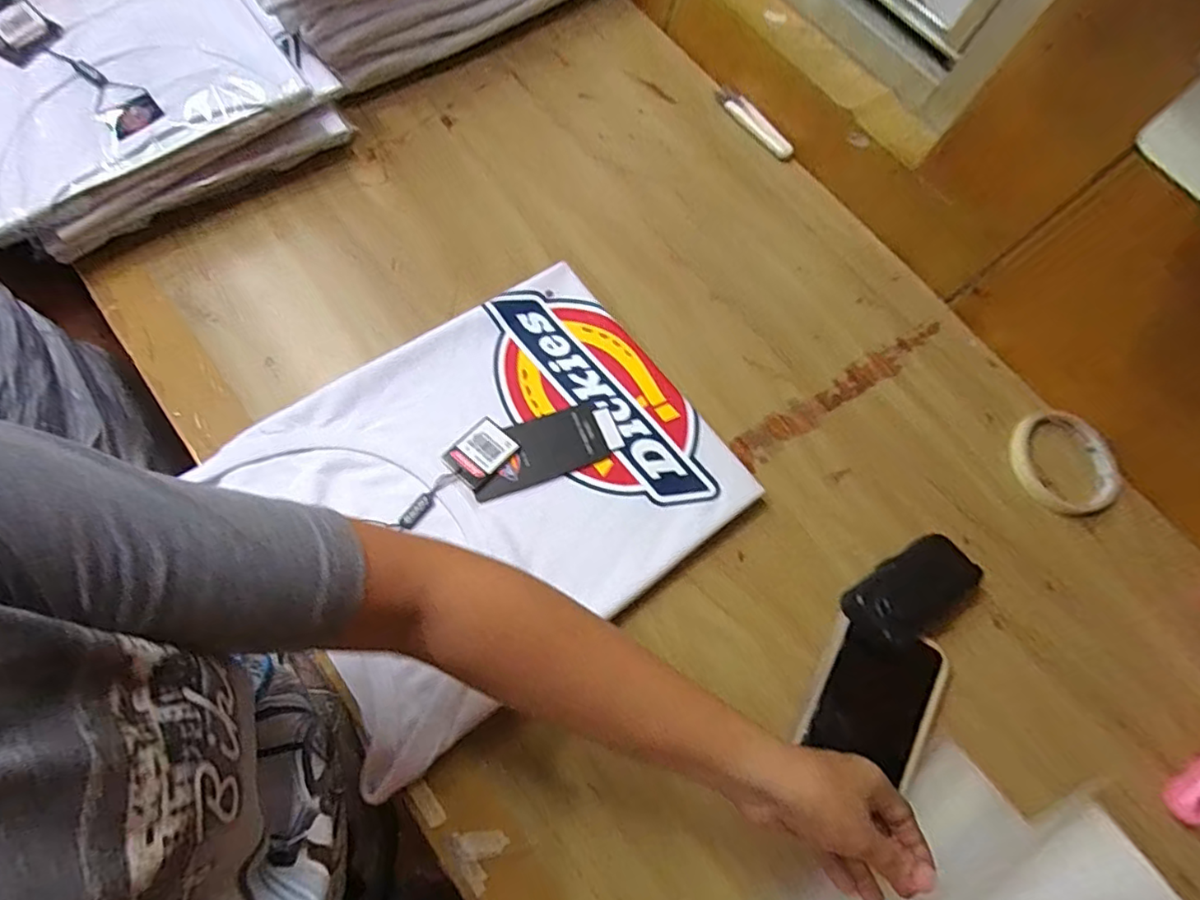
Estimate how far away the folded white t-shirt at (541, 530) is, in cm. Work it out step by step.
Edge pixels: (364, 798), (754, 477)
Physical size ≈ 37.5 cm
Apparent size = √((754 − 364)² + (798 − 477)²) = 505 px
Focal length ≈ 600 px
Distance from the camera = focal length × physical size / apparent size = 600 × 37.5 / 505 = 44.6 cm
